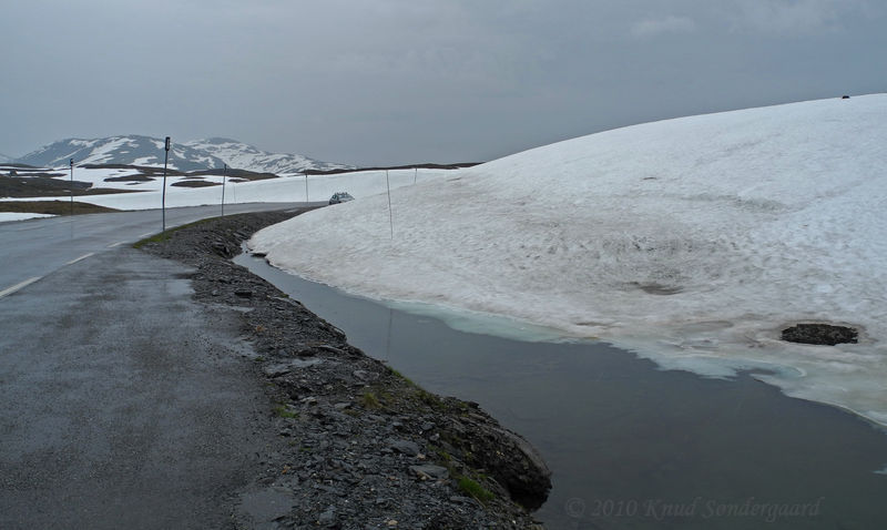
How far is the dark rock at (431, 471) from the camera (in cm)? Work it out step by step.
Endpoints: (411, 469), (449, 472)
True span ≈ 36.8 cm
Span in pixels = √((449 - 411)² + (472 - 469)²) = 38 px
Focal length ≈ 600 px
Distance = focal length × true span / span in pixels = 600 × 36.8 / 38 = 581.1 cm
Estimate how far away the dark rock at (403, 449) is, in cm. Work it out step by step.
Endpoints: (390, 442), (419, 452)
True span ≈ 32.8 cm
Span in pixels = √((419 - 390)² + (452 - 442)²) = 31 px
Distance = focal length × true span / span in pixels = 600 × 32.8 / 31 = 634.8 cm
